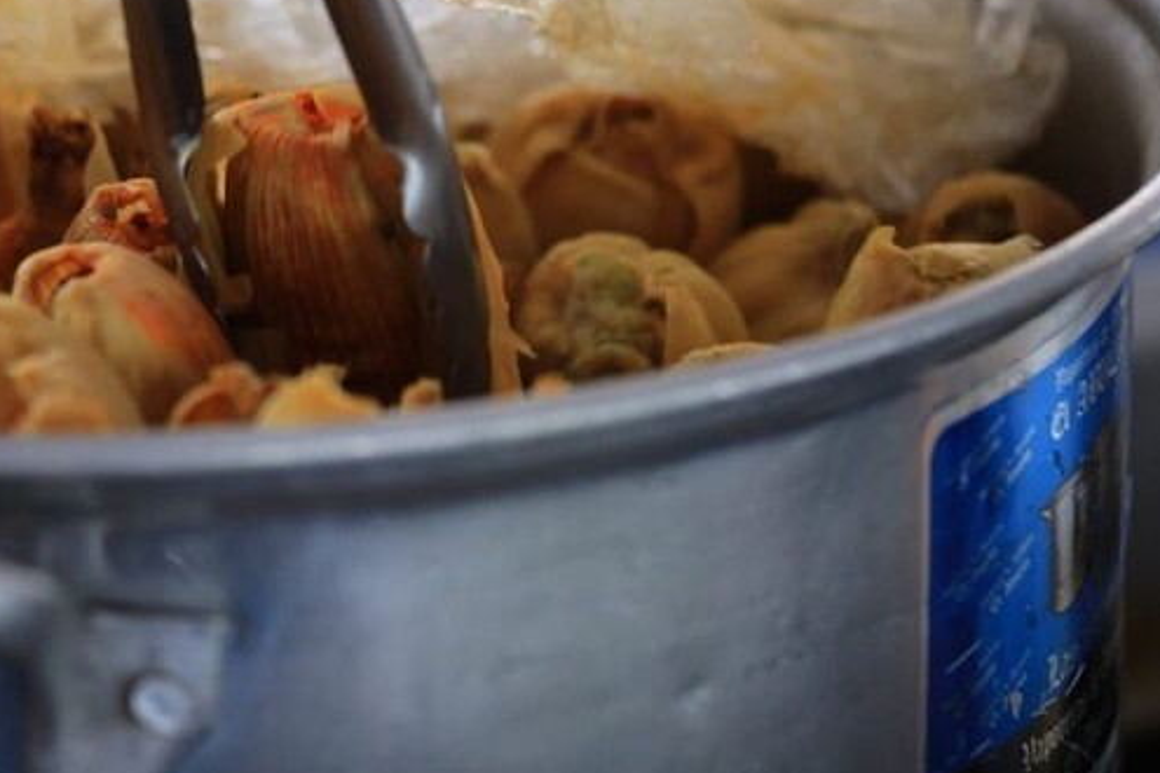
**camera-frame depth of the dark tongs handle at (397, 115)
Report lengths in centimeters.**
Roughly 90.8 centimeters from the viewpoint.

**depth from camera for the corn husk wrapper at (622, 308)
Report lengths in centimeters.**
Roughly 99.8 centimeters from the viewpoint.

